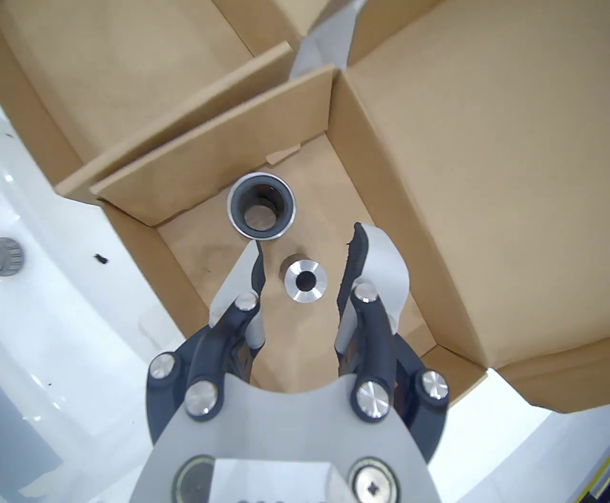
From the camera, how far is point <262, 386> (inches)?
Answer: 9.4 inches
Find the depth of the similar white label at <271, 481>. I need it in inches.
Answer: 1.6 inches
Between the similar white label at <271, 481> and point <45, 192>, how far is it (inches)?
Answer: 12.2 inches
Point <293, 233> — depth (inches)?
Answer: 9.4 inches
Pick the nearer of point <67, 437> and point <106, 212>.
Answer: point <106, 212>
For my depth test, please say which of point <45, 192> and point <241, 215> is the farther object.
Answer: point <45, 192>
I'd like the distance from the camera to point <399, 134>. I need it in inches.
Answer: 6.7 inches
